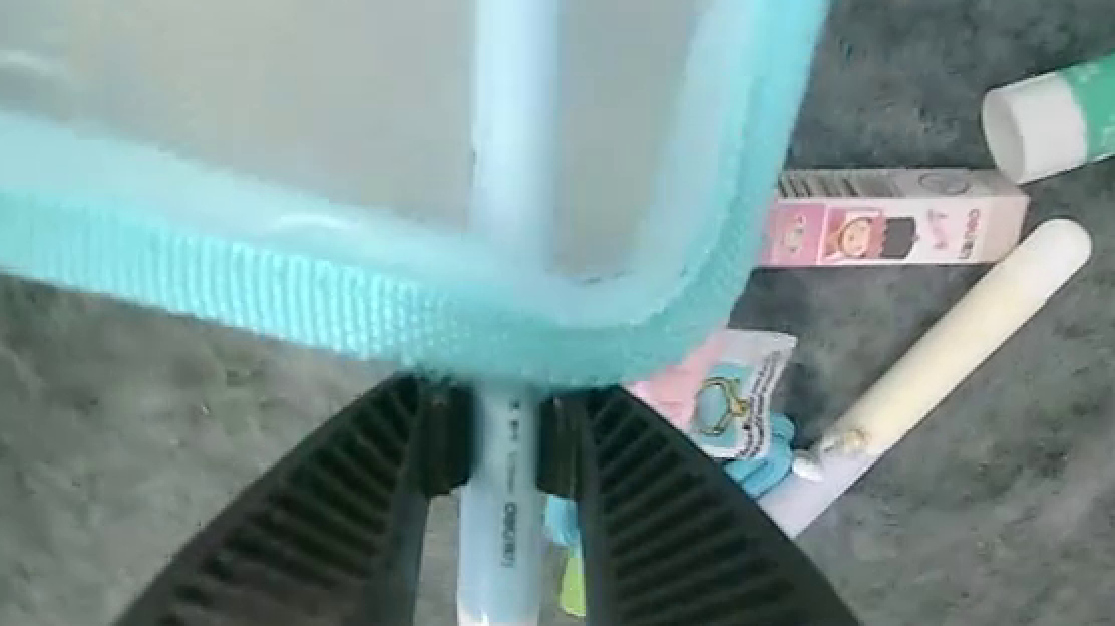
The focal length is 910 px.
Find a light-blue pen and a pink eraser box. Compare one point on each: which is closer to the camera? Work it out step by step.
Light-blue pen: at (490, 600), depth ≈ 13.8 cm
Pink eraser box: at (895, 217), depth ≈ 18.8 cm
Comparison: 13.8 < 18.8
Closer to the camera: light-blue pen
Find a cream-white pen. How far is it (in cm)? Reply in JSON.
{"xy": [955, 346], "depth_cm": 19.1}
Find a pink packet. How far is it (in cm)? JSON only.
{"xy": [714, 398], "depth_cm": 22.0}
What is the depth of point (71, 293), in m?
0.214
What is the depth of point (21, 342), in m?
0.219
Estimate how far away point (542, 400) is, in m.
0.128
